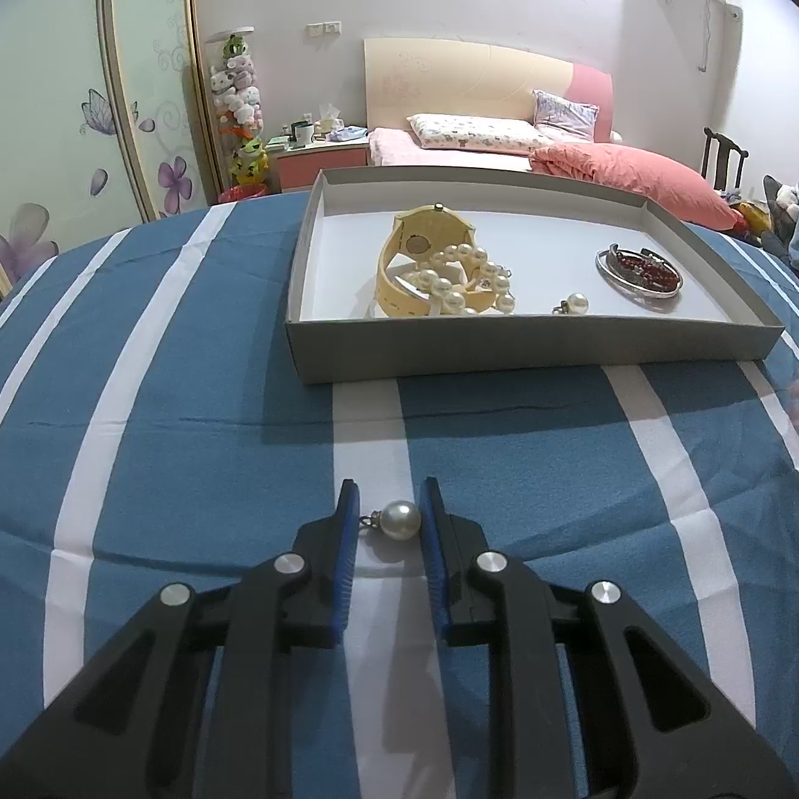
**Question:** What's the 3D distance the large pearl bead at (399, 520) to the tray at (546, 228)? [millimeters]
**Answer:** 263 mm

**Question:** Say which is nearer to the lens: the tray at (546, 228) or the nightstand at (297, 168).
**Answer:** the tray

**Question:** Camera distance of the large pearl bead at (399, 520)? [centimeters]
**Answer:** 11.4 cm

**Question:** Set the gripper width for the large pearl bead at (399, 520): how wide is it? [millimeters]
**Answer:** 13 mm

